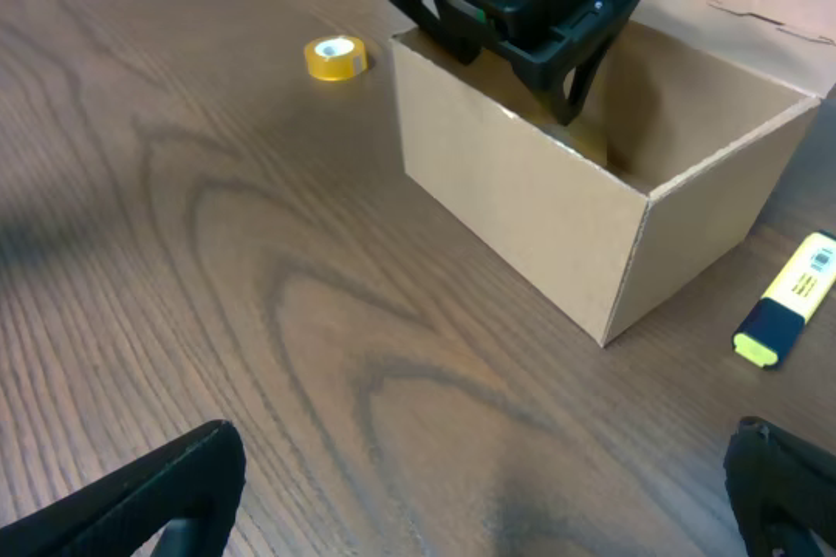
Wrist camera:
<question>If the lid must leave the photo by the nearest side, which way does it travel, right or left?</question>
<answer>right</answer>
<question>If this image were shown on a transparent display and viewed from its front, is the lid to the left or right of the yellow tape roll?</question>
<answer>right</answer>
<question>Suppose a cable pulls the lid and the yellow tape roll toward the lens at the same speed. Does the lid arrive first?</question>
<answer>yes</answer>
<question>In a nearest-first ordering of the lid and the yellow tape roll by distance from the camera, would placing the yellow tape roll first be wrong or correct?</question>
<answer>wrong</answer>
